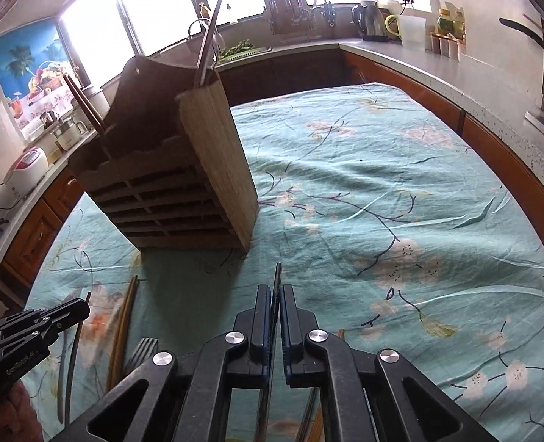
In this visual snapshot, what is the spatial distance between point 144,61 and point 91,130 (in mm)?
1476

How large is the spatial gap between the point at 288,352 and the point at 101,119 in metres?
0.26

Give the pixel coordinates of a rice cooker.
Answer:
(27, 168)

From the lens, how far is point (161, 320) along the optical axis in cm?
17.1

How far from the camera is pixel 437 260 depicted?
145 mm

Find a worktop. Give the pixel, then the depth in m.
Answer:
(399, 59), 0.436 m

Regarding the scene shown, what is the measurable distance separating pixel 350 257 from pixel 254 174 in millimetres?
156

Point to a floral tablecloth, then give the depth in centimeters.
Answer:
(380, 182), 21.6 centimeters

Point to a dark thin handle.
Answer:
[276, 278]

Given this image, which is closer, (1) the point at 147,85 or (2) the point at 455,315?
(2) the point at 455,315

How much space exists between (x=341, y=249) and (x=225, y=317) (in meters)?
0.10

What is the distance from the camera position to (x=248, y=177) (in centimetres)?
20.7

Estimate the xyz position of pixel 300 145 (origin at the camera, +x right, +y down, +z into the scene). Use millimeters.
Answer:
(38, -100, 297)

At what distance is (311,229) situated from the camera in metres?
0.20

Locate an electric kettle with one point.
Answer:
(369,22)

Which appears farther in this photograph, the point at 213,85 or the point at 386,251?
the point at 386,251

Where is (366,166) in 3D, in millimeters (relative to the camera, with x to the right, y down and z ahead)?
(103, -61, 237)

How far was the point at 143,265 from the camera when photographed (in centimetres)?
22.0

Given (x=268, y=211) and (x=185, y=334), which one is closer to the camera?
(x=185, y=334)

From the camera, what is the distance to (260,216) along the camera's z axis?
0.23 metres

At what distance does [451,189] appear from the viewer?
187 mm

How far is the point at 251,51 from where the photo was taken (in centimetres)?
101.3
